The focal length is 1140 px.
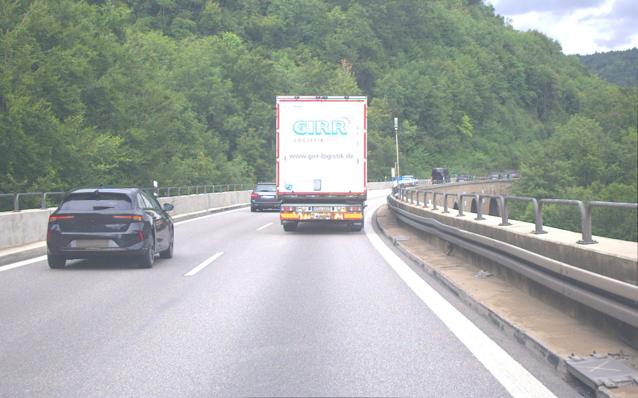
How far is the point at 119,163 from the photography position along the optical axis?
141ft

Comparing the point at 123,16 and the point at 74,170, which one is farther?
the point at 123,16

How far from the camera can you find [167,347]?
1022cm

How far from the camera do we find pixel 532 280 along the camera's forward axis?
13.6 metres

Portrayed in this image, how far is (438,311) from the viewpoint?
1306 cm

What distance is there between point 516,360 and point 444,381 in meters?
1.28

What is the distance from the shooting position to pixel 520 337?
10.7 meters

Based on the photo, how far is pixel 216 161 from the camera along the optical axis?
6418 cm

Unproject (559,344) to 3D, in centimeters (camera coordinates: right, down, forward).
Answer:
(203, 125, 955)

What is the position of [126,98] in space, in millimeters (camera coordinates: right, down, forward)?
(-8822, -4450, 52775)

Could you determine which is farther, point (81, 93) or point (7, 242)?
point (81, 93)

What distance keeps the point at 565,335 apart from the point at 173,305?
5339 mm

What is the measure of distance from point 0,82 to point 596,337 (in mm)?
36076

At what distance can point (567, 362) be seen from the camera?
8667mm

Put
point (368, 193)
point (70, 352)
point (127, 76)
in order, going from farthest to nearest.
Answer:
point (127, 76) → point (368, 193) → point (70, 352)

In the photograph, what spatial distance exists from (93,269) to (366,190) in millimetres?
12970

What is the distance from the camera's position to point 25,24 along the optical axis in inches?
1729

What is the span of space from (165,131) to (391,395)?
4797 cm

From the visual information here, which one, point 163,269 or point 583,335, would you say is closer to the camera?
point 583,335

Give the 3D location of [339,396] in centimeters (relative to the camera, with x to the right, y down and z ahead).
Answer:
(16, 140, 796)

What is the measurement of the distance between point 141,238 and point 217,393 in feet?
33.8

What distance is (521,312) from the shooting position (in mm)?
11936

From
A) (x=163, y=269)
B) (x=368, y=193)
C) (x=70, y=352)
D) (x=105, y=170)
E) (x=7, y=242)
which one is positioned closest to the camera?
(x=70, y=352)
